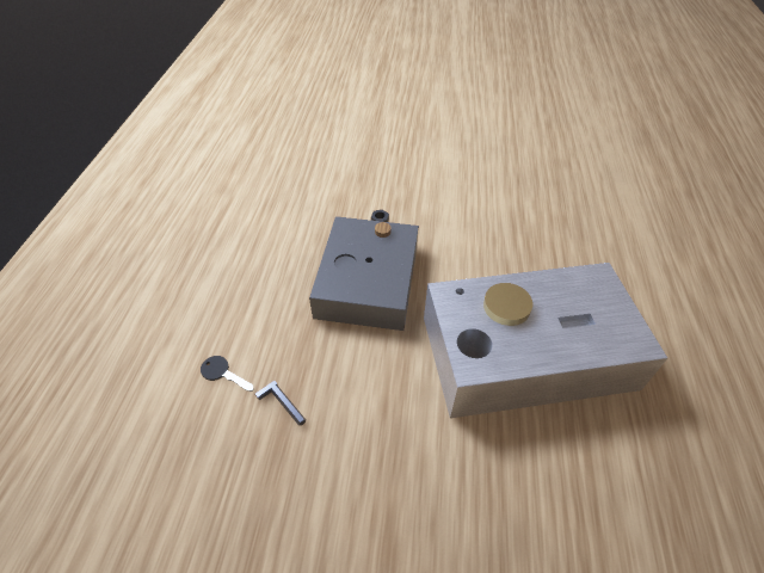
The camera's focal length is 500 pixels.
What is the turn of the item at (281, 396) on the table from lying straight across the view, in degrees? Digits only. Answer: 49
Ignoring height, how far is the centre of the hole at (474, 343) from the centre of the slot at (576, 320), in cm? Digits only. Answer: 9.5
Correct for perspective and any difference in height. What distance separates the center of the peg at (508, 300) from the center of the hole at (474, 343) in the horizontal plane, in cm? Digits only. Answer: 5.1
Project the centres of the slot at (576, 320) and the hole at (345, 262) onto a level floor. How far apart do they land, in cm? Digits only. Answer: 22.5
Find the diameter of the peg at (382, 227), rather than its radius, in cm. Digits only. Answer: 1.7
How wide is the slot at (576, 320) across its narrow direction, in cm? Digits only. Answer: 1.2
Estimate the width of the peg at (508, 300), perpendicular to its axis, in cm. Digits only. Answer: 4.2
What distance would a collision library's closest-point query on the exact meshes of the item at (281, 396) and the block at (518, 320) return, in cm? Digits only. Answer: 12.3
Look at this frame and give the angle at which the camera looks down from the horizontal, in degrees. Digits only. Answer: 50
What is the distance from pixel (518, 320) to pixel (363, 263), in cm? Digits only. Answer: 16.6
